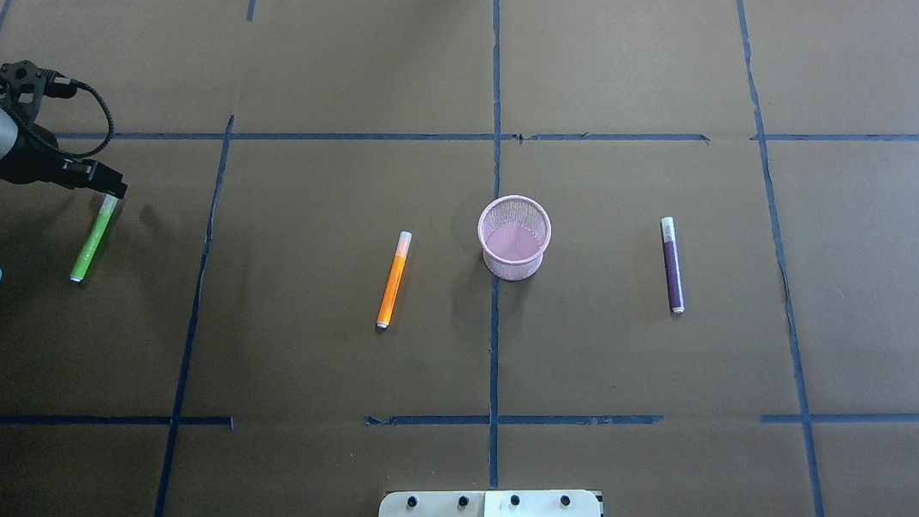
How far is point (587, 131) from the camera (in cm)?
90.3
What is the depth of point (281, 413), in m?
0.758
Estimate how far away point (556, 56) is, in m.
0.948
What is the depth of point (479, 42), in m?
0.961
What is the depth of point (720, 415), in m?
0.761
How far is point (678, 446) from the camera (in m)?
0.751
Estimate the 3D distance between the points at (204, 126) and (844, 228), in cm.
95.2
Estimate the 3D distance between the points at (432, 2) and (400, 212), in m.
0.369
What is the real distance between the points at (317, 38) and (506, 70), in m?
0.308
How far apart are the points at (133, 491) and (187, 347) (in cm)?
17.4
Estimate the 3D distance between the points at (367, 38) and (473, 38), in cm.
17.0
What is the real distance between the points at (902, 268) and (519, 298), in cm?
53.4
